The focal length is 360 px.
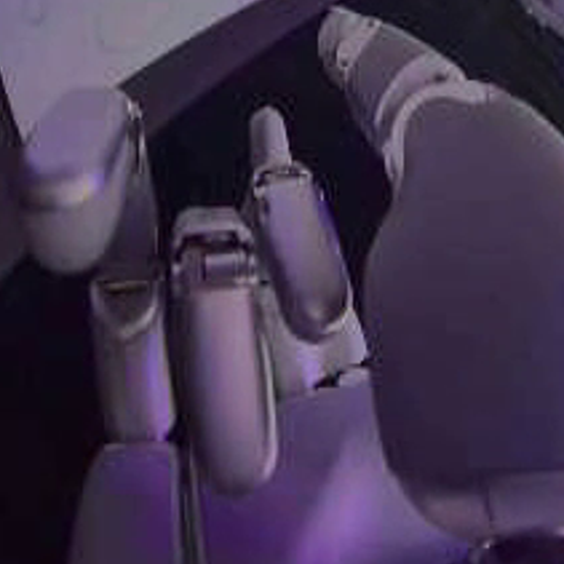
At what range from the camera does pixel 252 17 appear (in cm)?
32.8

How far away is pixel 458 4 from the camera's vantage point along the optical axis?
1416 millimetres

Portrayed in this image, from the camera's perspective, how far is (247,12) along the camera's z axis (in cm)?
31.3

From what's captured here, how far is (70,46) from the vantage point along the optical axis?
167 mm

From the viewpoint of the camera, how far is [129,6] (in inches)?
7.09

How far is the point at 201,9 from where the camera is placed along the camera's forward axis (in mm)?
241

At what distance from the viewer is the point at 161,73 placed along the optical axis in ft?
0.902

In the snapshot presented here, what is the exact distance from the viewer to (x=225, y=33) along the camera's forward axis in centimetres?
31.0
